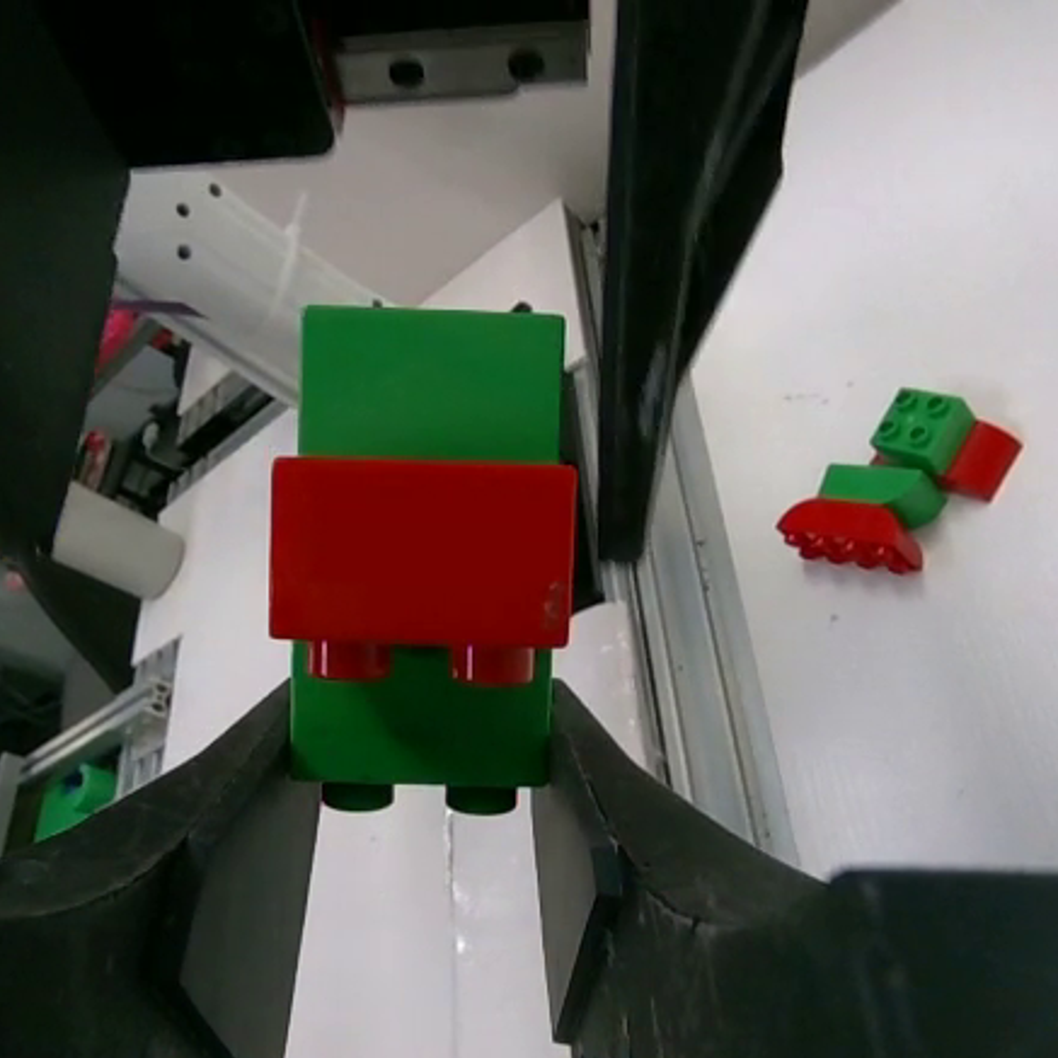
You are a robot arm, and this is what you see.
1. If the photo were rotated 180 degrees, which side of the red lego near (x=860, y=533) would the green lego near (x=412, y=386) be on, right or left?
Right
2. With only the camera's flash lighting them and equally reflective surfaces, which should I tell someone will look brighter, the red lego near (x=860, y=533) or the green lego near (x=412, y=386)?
The green lego
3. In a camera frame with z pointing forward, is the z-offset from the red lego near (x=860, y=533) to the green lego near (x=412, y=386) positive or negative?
Negative
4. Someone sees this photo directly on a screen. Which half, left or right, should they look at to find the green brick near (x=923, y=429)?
Right
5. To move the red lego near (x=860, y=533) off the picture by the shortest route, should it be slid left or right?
Right
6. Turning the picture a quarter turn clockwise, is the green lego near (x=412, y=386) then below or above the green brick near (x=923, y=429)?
Above
